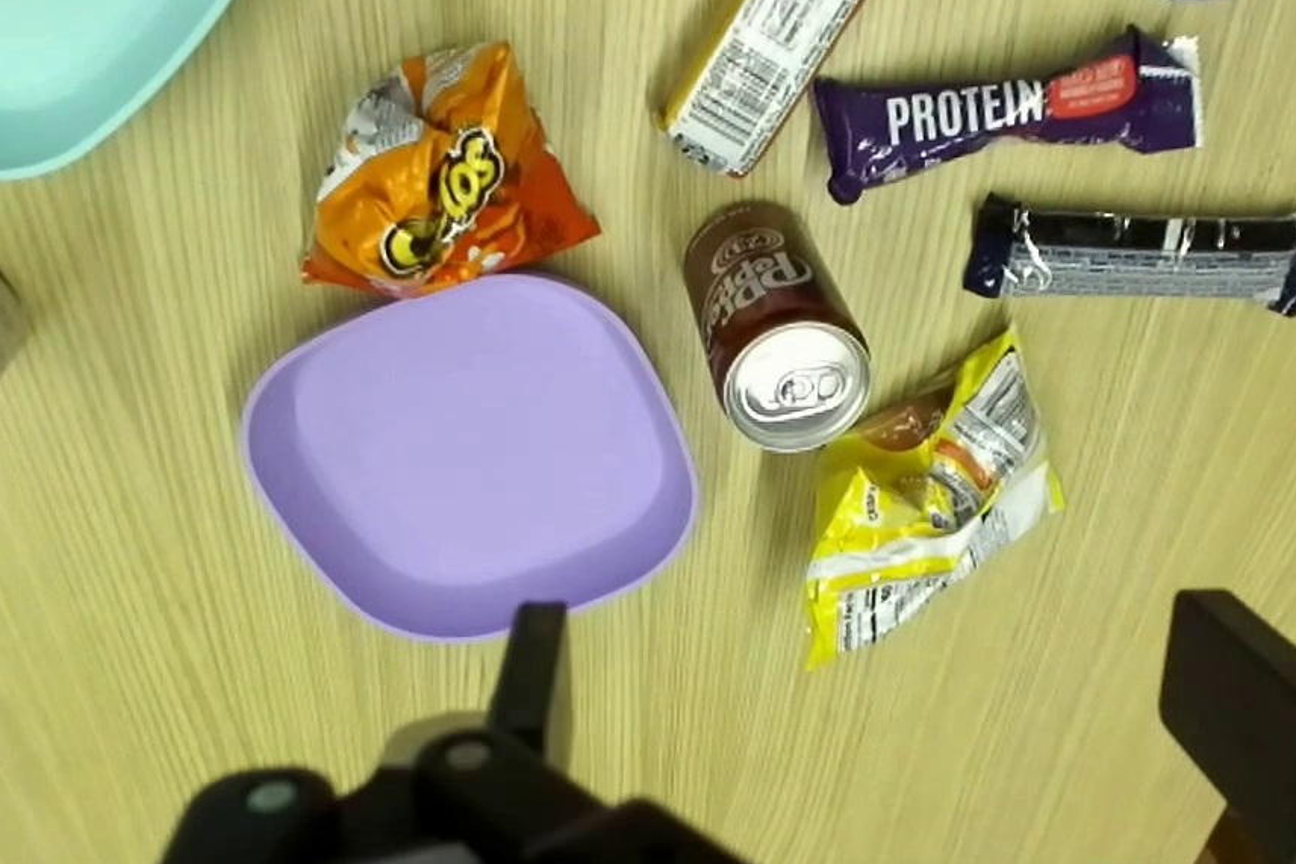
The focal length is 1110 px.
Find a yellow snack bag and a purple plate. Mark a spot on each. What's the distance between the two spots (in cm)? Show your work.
Yellow snack bag: pixel (936, 477), depth ≈ 50.8 cm
Purple plate: pixel (459, 432), depth ≈ 51.2 cm
Gap across the image ≈ 22.0 cm
Depth gap = 51.2 - 50.8 = 0.4 cm
Straight-line distance = √(gap across the image² + depth gap²) = √(22.0² + 0.4²) = 22.0 cm
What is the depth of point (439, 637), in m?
0.548
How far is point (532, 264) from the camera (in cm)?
46.6
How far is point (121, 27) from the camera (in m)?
0.394
